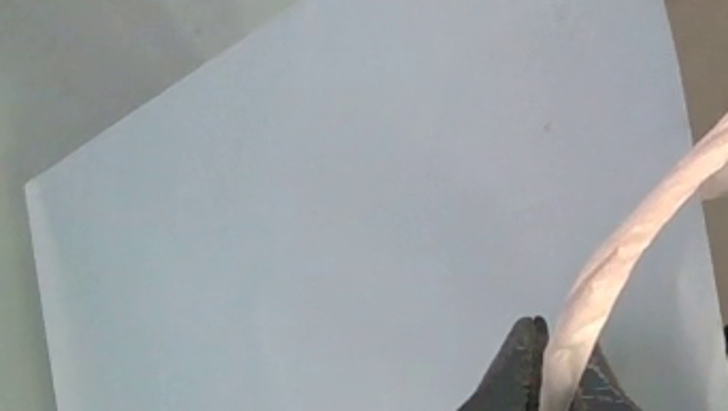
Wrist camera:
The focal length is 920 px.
(1) please estimate depth for point (324, 194)
Solution: 207 mm
(2) Give me the depth of point (318, 392).
Solution: 209 mm
(3) What distance separates point (265, 13) from the camera?
Solution: 431 mm
(4) Compared with point (473, 71), is point (184, 380) closer to the camera? Yes or no?
Solution: no
(5) Looking at this photo, what's the depth of point (648, 273)?
Solution: 139 mm
(6) How far back from the lens is point (620, 90)?
Solution: 148 mm
(7) How far apart are point (184, 380) and point (265, 13) in real space, point to point?
Solution: 221 mm
